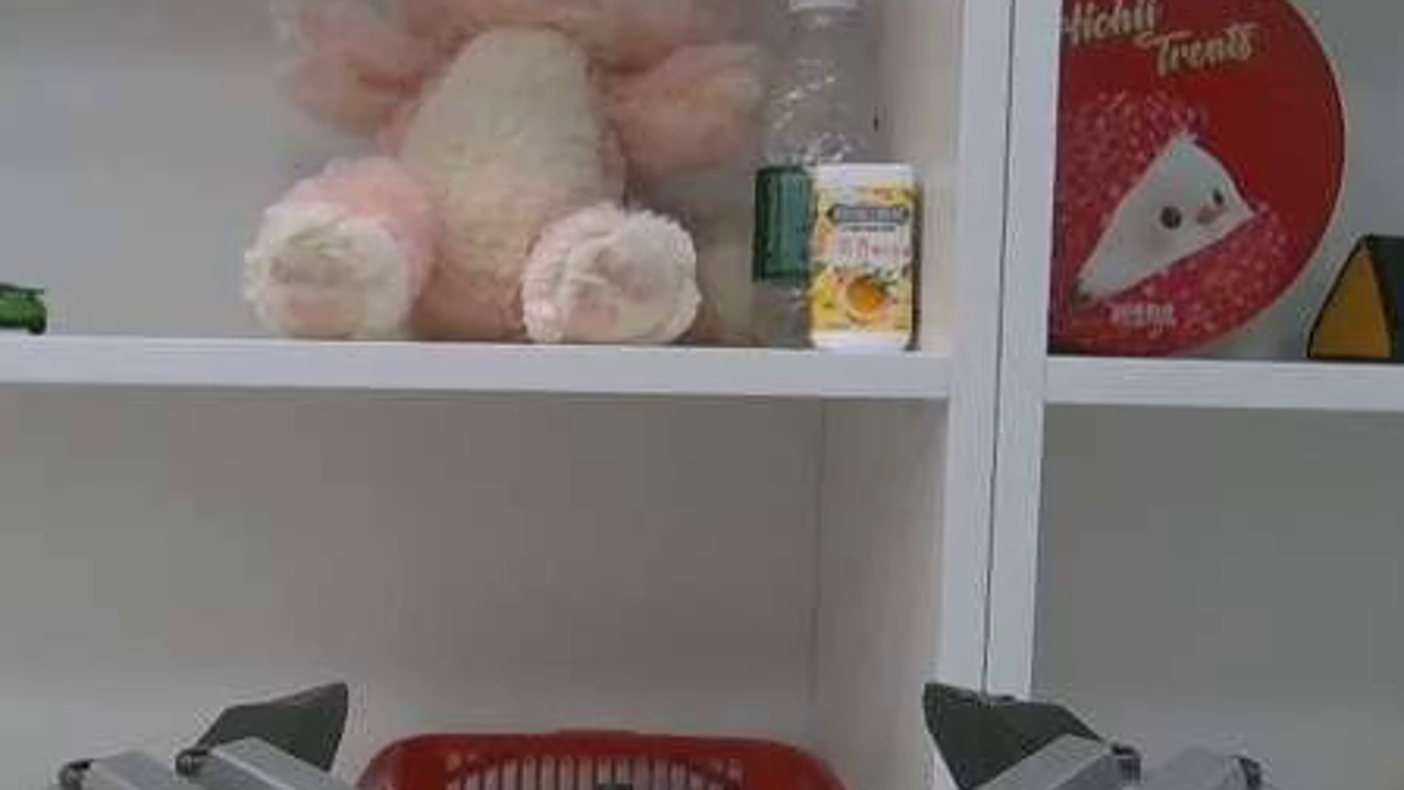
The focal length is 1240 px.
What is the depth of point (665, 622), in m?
0.740
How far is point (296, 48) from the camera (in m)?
0.604
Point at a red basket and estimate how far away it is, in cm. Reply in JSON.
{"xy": [512, 775], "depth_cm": 72.8}
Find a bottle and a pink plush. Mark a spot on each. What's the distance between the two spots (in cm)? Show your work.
Bottle: pixel (816, 111), depth ≈ 58.2 cm
Pink plush: pixel (553, 61), depth ≈ 60.0 cm
Difference in the image plane ≈ 12.8 cm
Depth difference = 60.0 − 58.2 = 1.8 cm
Distance = √(difference in the image plane² + depth difference²) = √(12.8² + 1.8²) = 12.9 cm
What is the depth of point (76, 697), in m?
0.738
